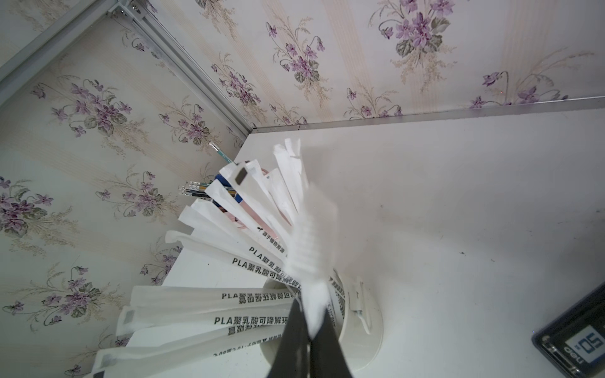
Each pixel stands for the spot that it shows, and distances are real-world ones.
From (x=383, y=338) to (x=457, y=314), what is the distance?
0.266 feet

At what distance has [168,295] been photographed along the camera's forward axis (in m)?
0.172

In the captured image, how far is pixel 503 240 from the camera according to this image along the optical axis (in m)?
0.229

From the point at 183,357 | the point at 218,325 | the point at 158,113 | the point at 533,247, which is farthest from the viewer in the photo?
the point at 158,113

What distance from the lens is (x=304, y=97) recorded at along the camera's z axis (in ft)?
1.624

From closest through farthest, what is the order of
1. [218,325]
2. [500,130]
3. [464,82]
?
[218,325], [500,130], [464,82]

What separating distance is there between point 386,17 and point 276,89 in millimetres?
281

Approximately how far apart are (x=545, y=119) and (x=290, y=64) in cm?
40.5

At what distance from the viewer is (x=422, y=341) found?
8.76 inches

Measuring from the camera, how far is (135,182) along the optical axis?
1.707 feet

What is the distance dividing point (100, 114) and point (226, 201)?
1.598 ft

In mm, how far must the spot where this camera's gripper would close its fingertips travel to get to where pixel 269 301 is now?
126

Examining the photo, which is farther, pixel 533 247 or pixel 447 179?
pixel 447 179

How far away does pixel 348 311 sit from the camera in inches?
6.70

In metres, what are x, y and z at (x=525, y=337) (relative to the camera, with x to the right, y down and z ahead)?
(0.196, 0.125, 0.189)

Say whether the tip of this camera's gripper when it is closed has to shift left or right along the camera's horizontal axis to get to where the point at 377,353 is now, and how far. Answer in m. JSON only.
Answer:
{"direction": "right", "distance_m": 0.080}

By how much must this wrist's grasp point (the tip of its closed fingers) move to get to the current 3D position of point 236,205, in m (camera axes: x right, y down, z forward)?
(-0.062, -0.036, 0.095)

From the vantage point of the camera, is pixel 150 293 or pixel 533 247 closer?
pixel 150 293

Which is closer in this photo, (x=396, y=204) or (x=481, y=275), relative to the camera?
(x=481, y=275)

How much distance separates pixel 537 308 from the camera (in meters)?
0.193

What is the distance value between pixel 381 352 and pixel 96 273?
612 mm

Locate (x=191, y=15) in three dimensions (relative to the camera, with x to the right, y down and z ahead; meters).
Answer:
(-0.236, -0.335, 0.441)

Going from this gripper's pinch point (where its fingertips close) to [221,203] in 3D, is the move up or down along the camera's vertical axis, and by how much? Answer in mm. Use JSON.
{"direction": "up", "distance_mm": 37}

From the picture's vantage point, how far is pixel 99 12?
416 millimetres

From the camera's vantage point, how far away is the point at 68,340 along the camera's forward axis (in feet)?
1.503

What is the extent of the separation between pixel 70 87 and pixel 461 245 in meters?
0.719

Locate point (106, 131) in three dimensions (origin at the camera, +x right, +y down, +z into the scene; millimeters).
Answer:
(-441, -116, 470)
